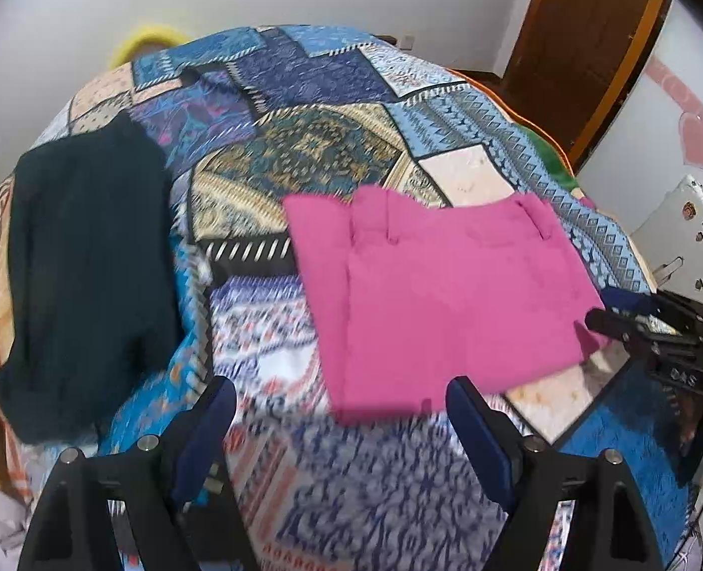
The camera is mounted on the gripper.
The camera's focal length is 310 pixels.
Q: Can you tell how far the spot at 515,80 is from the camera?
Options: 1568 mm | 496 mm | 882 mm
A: 1568 mm
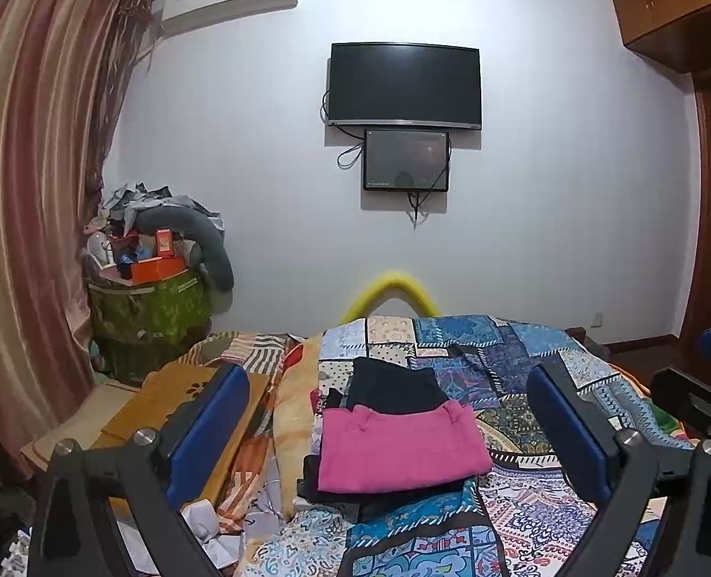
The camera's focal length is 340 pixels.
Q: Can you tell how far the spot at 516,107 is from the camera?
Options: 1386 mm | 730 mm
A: 1386 mm
